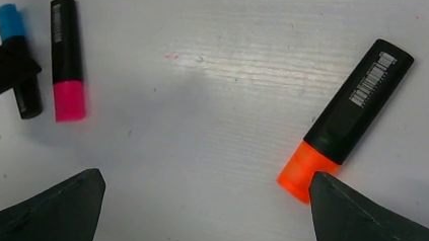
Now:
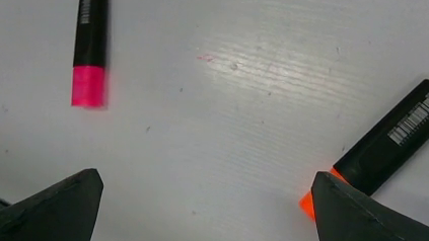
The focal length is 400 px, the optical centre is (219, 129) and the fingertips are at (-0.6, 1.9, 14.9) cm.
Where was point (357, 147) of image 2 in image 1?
[323, 116]
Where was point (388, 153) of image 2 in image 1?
[353, 116]
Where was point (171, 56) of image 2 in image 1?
[141, 59]
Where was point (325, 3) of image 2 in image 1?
out of view
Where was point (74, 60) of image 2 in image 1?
[53, 77]
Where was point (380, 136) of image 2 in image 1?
[343, 101]
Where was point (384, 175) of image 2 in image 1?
[353, 139]
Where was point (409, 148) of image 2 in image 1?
[371, 108]
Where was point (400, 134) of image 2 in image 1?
[360, 96]
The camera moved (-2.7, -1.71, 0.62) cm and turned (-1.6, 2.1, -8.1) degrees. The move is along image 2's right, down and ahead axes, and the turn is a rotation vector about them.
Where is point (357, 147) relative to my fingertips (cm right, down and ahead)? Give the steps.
Match in image 1: (323, 116)
Lens distortion: small
Corrected for the turn = (323, 116) rotated by (1.6, -2.1, 8.1) degrees = (309, 119)
Disparity in x = 309 - 357 = -48 px
Pixels from centre = 309 - 219 = 90 px
Depth = (focal length * move right - pixels from centre * move ahead) / disparity = (400 * (-2.7) - 90 * 0.62) / (-48) = (-1080 - 55.8) / (-48) = -1135.8 / (-48) = 23.7 cm
Right of the camera = (x - centre x) * depth / focal length = (357 - 219) * 23.7 / 400 = 8.2 cm
Down from the camera = (y - centre y) * depth / focal length = (147 - 129) * 23.7 / 400 = 1.1 cm
Offset = (right, down, depth) - fingertips = (8.2, 1.1, 23.7) - (-0.6, 1.9, 14.9) = (8.8, -0.8, 8.8) cm
Between the fingers? no
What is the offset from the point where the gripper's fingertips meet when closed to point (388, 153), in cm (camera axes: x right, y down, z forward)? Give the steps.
Match in image 1: (353, 116)
Lens distortion: small
Corrected for the turn = (353, 116) rotated by (1.6, -2.1, 8.1) degrees = (338, 123)
Disparity in x = 338 - 388 = -50 px
Pixels from centre = 338 - 219 = 119 px
Depth = (focal length * move right - pixels from centre * move ahead) / disparity = (400 * (-2.7) - 119 * 0.62) / (-50) = (-1080 - 73.78) / (-50) = -1153.78 / (-50) = 23.1 cm
Right of the camera = (x - centre x) * depth / focal length = (388 - 219) * 23.1 / 400 = 9.8 cm
Down from the camera = (y - centre y) * depth / focal length = (153 - 129) * 23.1 / 400 = 1.4 cm
Offset = (right, down, depth) - fingertips = (9.8, 1.4, 23.1) - (-0.6, 1.9, 14.9) = (10.4, -0.5, 8.2) cm
Between the fingers? no
